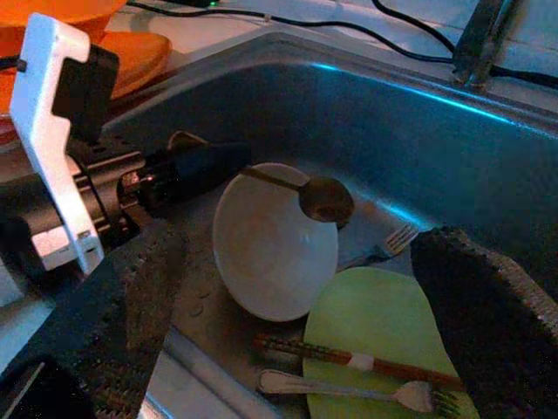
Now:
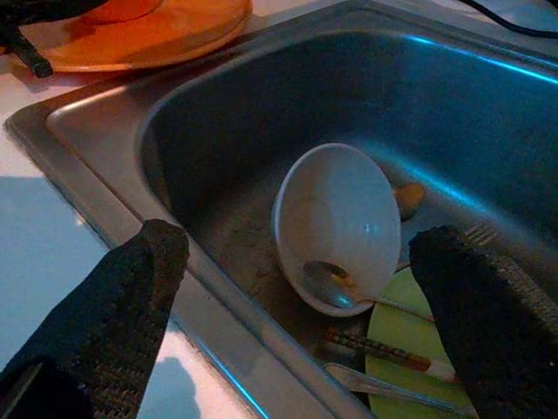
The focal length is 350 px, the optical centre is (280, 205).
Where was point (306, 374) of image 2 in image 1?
[213, 372]
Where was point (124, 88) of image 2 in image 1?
hidden
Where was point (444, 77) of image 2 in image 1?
[355, 99]
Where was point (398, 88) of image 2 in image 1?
[318, 110]
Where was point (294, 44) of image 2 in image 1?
[216, 77]
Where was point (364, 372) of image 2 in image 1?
[303, 374]
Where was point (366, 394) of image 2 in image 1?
[306, 395]
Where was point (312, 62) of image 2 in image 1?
[236, 92]
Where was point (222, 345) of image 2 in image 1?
hidden
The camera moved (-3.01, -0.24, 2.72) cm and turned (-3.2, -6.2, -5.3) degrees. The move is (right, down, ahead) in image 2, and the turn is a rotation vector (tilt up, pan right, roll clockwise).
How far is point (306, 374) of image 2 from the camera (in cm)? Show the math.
Match in image 1: (213, 372)
Lens distortion: small
With the camera's turn undone = (213, 372) rotated by (3.2, 6.2, 5.3) degrees = (239, 341)
Shift in x = 239 − 306 = -67 px
Pixels from centre = 239 − 280 = -41 px
Depth = (focal length × move right − pixels from centre × move ahead) / shift = (350 × (-3.01) − (-41) × 2.72) / (-67) = (-1053.5 − (-111.52)) / (-67) = -941.98 / (-67) = 14.1 cm
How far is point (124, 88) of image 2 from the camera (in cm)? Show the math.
Match in image 1: hidden, so can't triangulate
Depth by eye ≈ 27.3 cm
